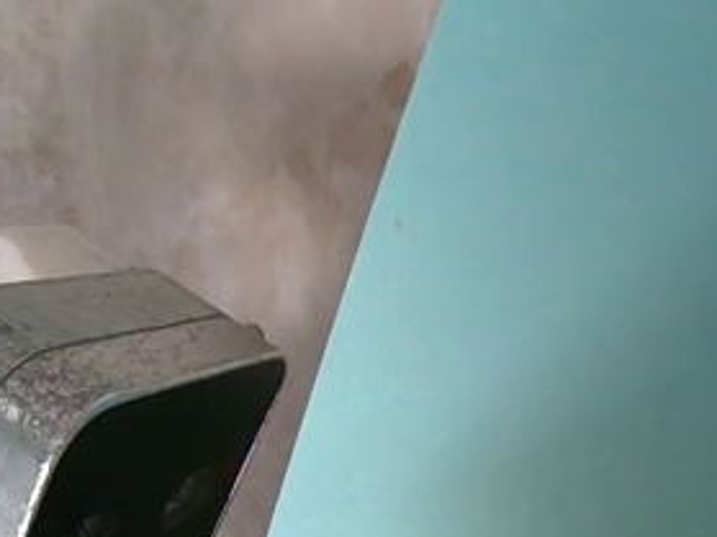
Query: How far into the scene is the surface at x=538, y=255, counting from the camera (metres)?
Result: Approximately 0.09 metres.
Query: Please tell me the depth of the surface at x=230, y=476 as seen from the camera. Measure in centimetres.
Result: I'd say 14 centimetres.
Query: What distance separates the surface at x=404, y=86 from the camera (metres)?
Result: Somewhere near 0.16 metres.
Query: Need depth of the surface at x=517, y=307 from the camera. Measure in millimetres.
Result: That's 90 millimetres.
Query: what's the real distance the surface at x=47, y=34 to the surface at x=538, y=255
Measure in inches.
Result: Close to 11 inches.
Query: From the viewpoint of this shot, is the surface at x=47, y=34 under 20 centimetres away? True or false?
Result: False
